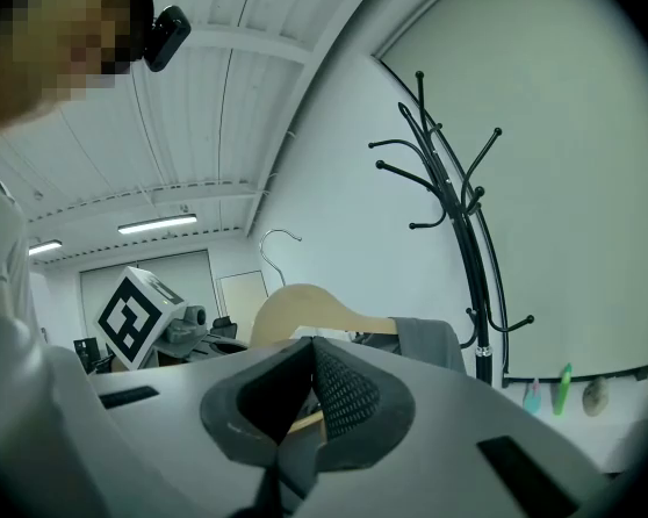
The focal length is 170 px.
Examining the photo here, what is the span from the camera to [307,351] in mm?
96

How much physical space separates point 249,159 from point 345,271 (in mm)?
1763

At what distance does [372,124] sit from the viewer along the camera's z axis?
82.1 centimetres

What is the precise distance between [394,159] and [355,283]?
80.1 centimetres

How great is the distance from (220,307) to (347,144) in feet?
11.491

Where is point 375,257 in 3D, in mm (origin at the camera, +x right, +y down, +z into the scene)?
(302, -9, 1012)

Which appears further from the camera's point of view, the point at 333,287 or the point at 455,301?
the point at 333,287

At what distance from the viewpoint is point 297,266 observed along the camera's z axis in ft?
6.478

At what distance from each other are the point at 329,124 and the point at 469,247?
1.231m

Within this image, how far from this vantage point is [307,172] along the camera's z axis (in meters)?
1.446

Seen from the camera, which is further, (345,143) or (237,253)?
(237,253)

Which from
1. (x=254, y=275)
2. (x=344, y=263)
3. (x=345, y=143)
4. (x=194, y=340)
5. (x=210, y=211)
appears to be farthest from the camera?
(x=254, y=275)

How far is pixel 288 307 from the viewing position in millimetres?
181

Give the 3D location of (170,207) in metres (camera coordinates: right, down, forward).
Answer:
(-2.308, -0.761, 2.017)

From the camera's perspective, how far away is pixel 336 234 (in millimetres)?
1291

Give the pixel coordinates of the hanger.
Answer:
(303, 308)

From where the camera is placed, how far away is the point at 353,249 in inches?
45.77

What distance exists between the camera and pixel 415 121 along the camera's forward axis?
16.36 inches
